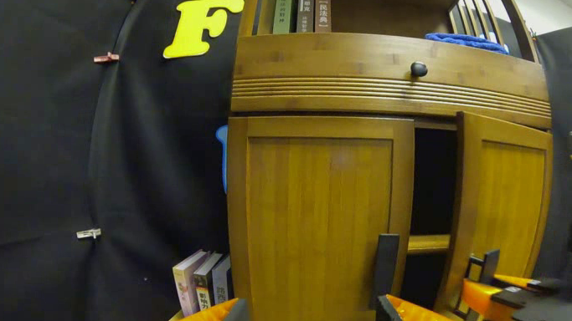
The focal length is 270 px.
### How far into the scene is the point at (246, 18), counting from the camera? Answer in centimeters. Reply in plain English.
Relative to the camera, the point at (246, 18) sits at a depth of 43.8 centimeters.

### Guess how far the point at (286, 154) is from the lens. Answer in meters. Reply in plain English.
The distance from the camera to the point at (286, 154) is 0.397 meters.

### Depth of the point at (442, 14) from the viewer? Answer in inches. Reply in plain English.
Seen from the camera, the point at (442, 14) lies at a depth of 28.0 inches.

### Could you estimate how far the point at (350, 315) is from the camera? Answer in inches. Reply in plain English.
Looking through the camera, the point at (350, 315) is about 15.1 inches away.

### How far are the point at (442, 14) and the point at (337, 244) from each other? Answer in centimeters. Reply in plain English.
The straight-line distance between the point at (442, 14) and the point at (337, 244) is 95.2 centimeters.

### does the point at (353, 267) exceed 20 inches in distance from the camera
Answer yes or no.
No.

